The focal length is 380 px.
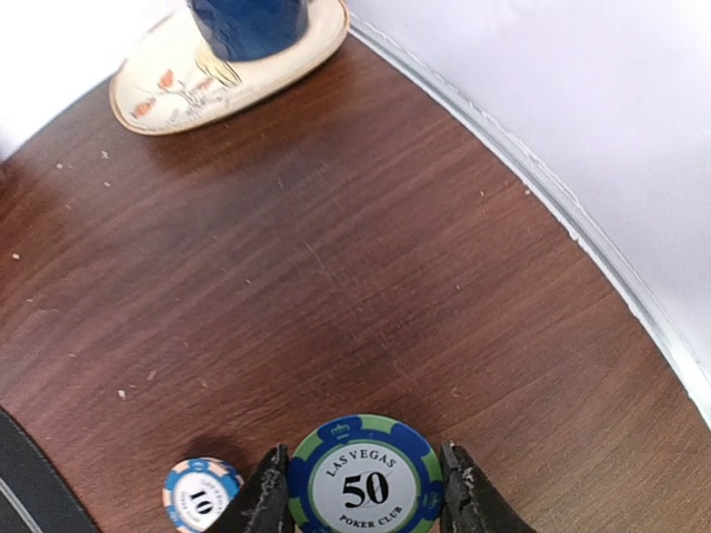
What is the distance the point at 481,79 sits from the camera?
10.15 inches

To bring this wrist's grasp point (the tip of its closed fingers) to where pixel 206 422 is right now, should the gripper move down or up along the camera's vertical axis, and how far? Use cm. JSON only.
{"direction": "down", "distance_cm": 2.1}

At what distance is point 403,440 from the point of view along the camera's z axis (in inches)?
3.24

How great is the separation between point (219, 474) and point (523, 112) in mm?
287

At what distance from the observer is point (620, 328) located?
6.14 inches

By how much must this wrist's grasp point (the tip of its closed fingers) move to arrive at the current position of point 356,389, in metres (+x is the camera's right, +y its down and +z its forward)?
(-0.004, 0.001, 0.068)

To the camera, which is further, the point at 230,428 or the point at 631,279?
the point at 631,279

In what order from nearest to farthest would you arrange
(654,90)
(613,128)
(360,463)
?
(360,463) → (654,90) → (613,128)

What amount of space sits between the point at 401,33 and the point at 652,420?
34.6cm

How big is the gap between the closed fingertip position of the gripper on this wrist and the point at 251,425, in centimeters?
8.4

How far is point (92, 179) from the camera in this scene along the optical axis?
232 millimetres

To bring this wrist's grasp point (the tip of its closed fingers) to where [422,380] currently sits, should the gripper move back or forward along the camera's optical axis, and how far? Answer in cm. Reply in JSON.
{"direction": "forward", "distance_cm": 6.6}

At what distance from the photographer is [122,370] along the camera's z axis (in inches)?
6.73

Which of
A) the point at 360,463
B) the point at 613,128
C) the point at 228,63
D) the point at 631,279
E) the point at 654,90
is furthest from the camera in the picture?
the point at 228,63

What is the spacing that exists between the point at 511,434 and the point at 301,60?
25.0cm

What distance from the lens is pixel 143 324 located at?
18.1 centimetres

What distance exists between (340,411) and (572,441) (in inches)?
4.22

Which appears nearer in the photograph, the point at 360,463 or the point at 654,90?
the point at 360,463

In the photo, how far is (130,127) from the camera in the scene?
21.3cm

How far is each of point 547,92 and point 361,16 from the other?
0.22 meters

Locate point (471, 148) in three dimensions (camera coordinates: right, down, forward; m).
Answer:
(0.065, -0.068, 0.207)

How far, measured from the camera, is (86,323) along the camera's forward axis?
0.603 ft

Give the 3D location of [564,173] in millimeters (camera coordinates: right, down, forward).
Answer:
(145, -64, 237)

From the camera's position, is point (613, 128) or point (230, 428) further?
point (613, 128)

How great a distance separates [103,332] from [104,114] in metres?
0.21

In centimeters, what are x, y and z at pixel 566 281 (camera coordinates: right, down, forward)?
(10.2, 0.9, 16.9)

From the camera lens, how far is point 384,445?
82 millimetres
